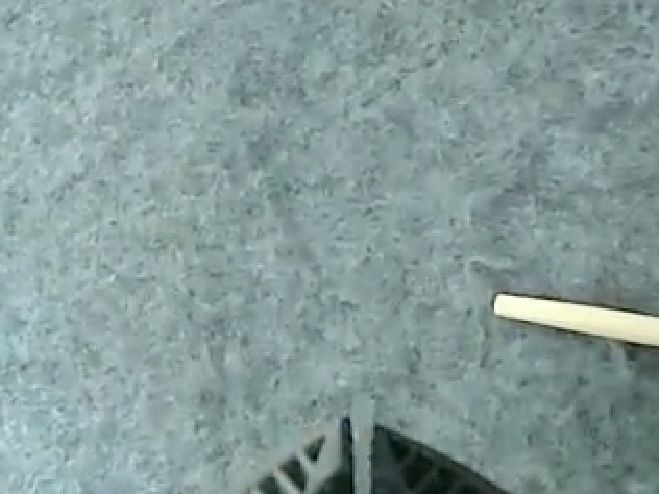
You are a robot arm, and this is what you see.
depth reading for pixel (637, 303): 18.2 centimeters
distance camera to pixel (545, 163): 20.0 centimeters
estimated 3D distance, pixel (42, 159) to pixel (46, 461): 7.9 centimeters
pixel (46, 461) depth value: 22.2 centimeters
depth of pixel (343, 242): 21.2 centimeters
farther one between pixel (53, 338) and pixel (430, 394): pixel (53, 338)
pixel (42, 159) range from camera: 25.4 centimeters
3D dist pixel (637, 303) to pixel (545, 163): 3.7 centimeters
